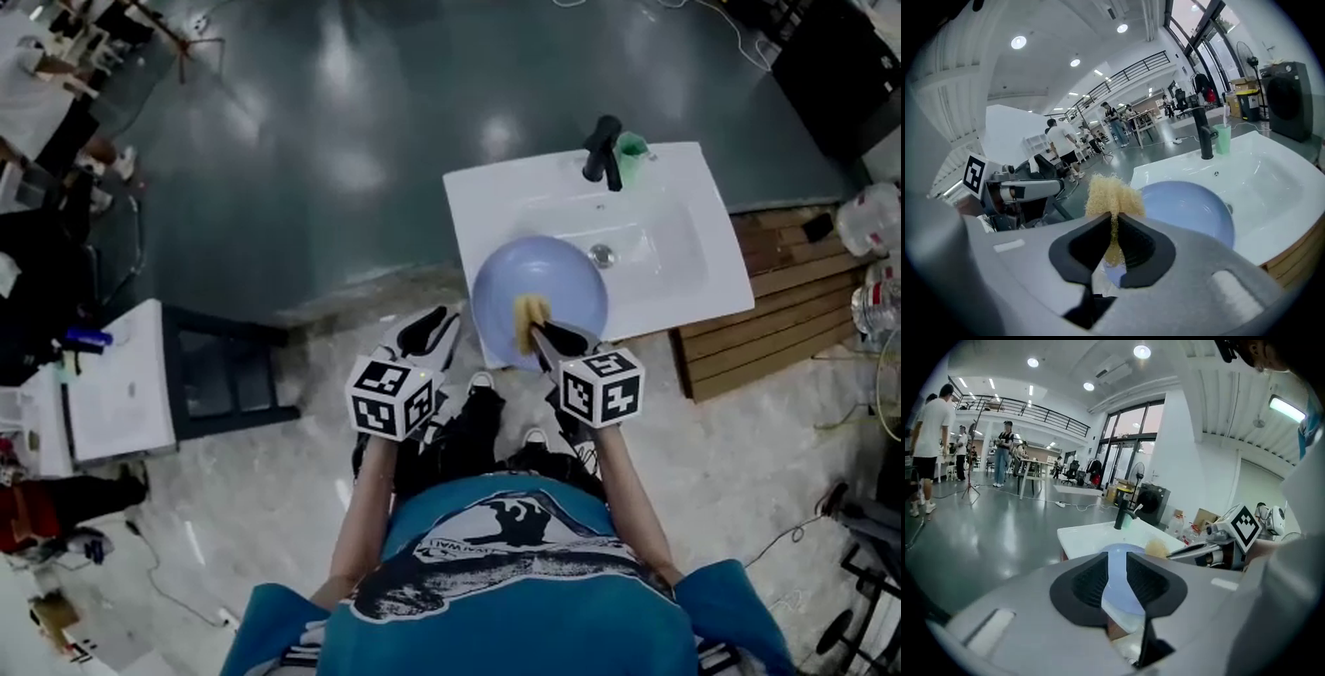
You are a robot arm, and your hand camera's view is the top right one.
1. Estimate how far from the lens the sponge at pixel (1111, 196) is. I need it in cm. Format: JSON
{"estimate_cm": 10.8}
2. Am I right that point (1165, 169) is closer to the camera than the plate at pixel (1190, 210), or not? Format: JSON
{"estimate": false}
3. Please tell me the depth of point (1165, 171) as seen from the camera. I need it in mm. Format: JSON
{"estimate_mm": 343}
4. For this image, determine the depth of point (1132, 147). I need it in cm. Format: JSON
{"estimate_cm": 259.4}
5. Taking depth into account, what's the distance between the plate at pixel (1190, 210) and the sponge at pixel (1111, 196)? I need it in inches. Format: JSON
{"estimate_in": 6.9}
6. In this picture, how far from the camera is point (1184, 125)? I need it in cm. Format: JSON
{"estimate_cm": 216.3}
